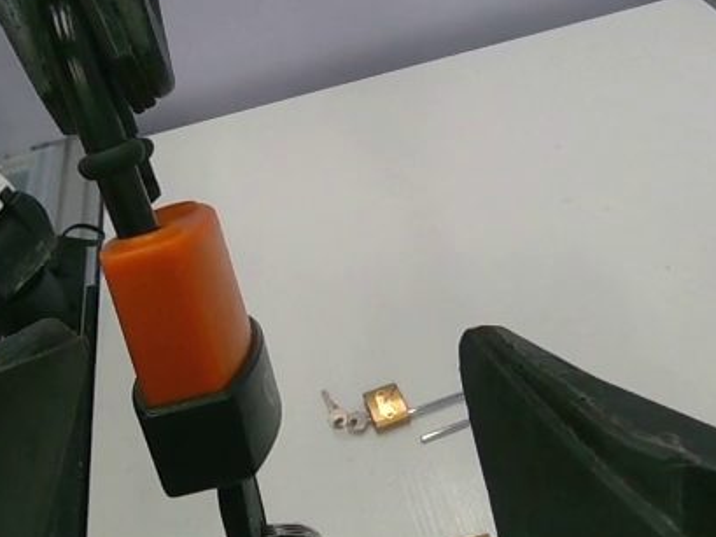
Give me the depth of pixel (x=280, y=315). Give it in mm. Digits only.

578

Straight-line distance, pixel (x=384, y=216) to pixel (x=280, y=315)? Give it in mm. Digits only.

138

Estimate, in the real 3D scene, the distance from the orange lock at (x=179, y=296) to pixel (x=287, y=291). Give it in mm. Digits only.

496

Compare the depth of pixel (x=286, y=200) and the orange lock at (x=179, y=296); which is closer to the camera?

orange lock at (x=179, y=296)

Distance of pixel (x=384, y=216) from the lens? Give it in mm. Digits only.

638

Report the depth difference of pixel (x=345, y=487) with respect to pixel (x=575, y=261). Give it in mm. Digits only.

-103

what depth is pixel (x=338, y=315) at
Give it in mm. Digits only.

570

